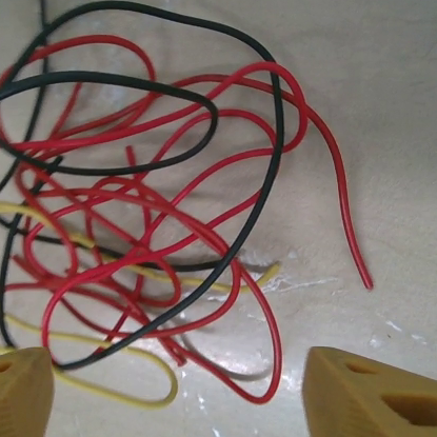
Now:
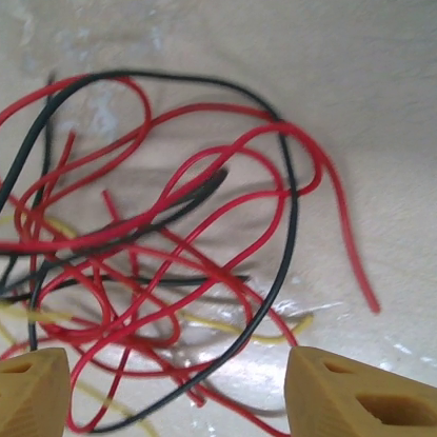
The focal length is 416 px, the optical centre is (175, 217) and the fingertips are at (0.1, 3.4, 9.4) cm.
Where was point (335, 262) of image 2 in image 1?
[332, 238]
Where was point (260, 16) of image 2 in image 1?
out of view
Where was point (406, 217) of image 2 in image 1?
[405, 196]
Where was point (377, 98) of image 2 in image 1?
[384, 77]
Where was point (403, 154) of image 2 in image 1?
[406, 134]
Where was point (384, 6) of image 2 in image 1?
out of view
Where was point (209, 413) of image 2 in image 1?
[200, 384]
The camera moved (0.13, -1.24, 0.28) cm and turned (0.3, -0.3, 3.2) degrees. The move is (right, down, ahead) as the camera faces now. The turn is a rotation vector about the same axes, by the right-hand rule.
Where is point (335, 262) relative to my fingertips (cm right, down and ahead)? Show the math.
In image 1: (332, 238)
Lens distortion: small
Corrected for the turn = (332, 238) rotated by (-0.3, 0.3, -3.2) degrees = (336, 231)
Disparity in y = 231 − 262 = -31 px
Pixels from centre = 231 − 217 = 14 px
Depth = (focal length × move down − pixels from centre × move ahead) / disparity = (416 × (-1.24) − 14 × 0.28) / (-31) = (-515.84 − 3.92) / (-31) = -519.76 / (-31) = 16.8 cm
Right of the camera = (x − centre x) × depth / focal length = (335 − 175) × 16.8 / 416 = 6.5 cm
Down from the camera = (y − centre y) × depth / focal length = (262 − 217) × 16.8 / 416 = 1.8 cm
Offset = (right, down, depth) − fingertips = (6.5, 1.8, 16.8) − (0.1, 3.4, 9.4) = (6.4, -1.6, 7.4) cm
Is that point where the fingertips would close? no
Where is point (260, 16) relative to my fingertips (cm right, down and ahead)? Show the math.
In image 1: out of view, so can't triangulate
Depth by eye ≈ 16.7 cm
Right of the camera = (x − centre x) × depth / focal length = (260 − 175) × 16.7 / 416 = 3.4 cm
Down from the camera = (y − centre y) × depth / focal length = (16 − 217) × 16.7 / 416 = -8.1 cm
Offset = (right, down, depth) − fingertips = (3.4, -8.1, 16.7) − (0.1, 3.4, 9.4) = (3.3, -11.5, 7.3) cm
Is that point where the fingertips would close? no
